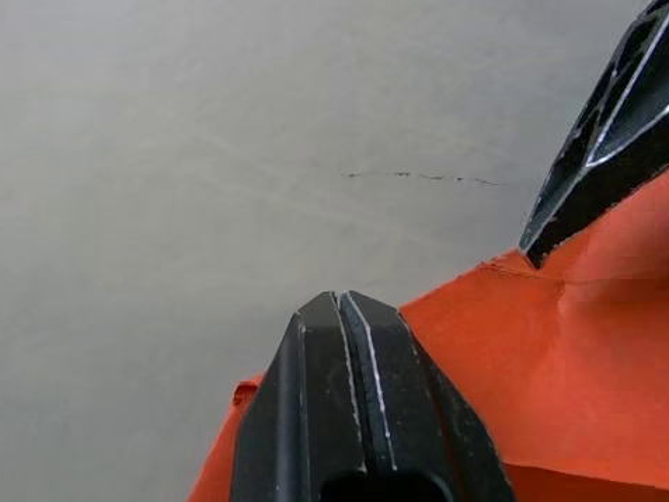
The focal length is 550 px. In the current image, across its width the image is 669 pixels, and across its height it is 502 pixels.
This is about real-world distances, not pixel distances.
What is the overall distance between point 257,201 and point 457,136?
0.156 feet

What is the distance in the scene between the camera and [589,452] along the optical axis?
0.085 meters

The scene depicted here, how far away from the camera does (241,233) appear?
116mm

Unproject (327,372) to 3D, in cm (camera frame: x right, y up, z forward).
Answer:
(-0.1, -1.5, 6.8)

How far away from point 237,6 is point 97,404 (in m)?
0.111

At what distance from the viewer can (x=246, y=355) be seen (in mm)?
101

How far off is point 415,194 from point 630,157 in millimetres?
42

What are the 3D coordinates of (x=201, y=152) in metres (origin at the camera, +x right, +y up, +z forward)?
(-0.031, 0.023, 0.128)

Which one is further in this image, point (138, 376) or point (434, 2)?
point (434, 2)

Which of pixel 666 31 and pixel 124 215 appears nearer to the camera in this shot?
pixel 666 31

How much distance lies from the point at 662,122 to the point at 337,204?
6.0 cm

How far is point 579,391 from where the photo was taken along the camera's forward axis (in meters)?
0.092

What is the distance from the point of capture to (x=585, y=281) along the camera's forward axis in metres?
0.106

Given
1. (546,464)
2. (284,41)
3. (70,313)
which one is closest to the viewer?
(546,464)

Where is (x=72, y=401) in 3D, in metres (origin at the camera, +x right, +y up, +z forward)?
(-0.049, -0.028, 0.098)

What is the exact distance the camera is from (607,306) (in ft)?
0.331

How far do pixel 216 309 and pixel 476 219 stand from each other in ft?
0.182

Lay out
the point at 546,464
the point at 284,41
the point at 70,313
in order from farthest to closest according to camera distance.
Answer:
1. the point at 284,41
2. the point at 70,313
3. the point at 546,464

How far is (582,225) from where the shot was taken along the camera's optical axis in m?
0.098

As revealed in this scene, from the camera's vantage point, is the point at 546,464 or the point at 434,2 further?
the point at 434,2

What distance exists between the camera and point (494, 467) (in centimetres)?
6.2

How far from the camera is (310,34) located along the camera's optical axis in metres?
0.146

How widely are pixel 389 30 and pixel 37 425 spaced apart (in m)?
0.123
